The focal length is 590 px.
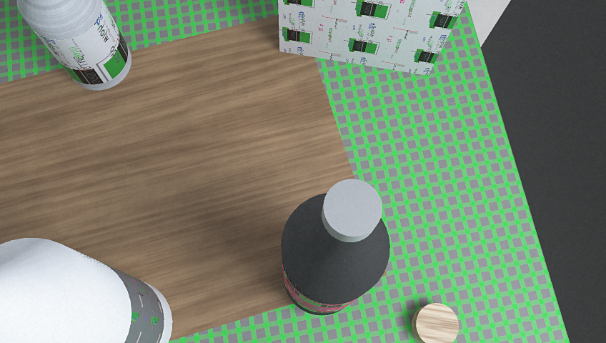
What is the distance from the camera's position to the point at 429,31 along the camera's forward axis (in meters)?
0.57

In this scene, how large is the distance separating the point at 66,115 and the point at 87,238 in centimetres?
13.8

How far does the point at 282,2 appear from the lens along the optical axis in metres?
0.56

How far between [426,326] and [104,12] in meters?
0.42

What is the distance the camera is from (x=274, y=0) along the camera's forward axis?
67.6 centimetres

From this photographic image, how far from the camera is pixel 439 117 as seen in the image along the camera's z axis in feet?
2.09

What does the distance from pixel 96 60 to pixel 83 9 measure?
0.07m

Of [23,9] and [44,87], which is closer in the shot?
[23,9]

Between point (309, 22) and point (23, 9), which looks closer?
point (23, 9)

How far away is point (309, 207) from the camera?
0.39 meters

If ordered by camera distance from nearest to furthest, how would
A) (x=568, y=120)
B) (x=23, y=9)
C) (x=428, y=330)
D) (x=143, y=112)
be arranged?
1. (x=23, y=9)
2. (x=428, y=330)
3. (x=143, y=112)
4. (x=568, y=120)

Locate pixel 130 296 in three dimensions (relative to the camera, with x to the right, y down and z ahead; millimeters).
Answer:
(-126, 91, 428)

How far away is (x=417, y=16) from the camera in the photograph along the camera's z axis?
54.5cm

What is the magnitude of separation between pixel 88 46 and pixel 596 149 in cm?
62.1

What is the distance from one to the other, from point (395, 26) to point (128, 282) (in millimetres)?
339

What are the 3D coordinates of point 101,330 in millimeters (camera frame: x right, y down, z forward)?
(-123, 97, 358)

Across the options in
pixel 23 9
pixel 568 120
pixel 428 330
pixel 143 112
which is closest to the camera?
pixel 23 9

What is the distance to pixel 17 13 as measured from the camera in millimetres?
663

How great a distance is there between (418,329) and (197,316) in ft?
0.70

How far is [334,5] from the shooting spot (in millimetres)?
551

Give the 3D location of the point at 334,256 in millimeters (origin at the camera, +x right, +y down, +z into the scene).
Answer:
(19, 52, 355)

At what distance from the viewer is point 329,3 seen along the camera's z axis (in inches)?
21.67
